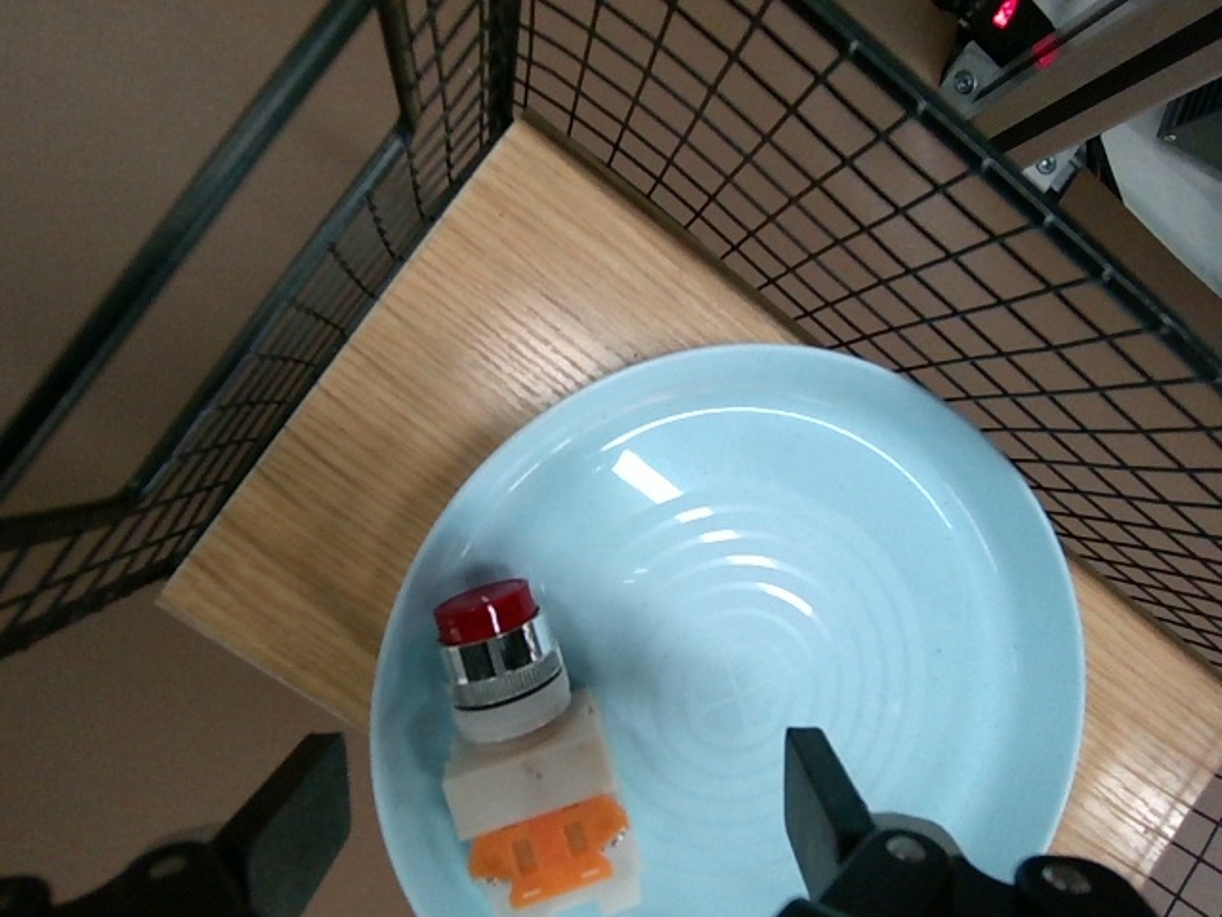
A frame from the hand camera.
> Tell me the actual length of the red button. (Unit: centimetres)
approximately 2.2 centimetres
> Estimate the camera's range to the red button. (Unit: centimetres)
approximately 16.3 centimetres
> Please report the distance between the lens and the plate. (Unit: centimetres)
approximately 20.0 centimetres
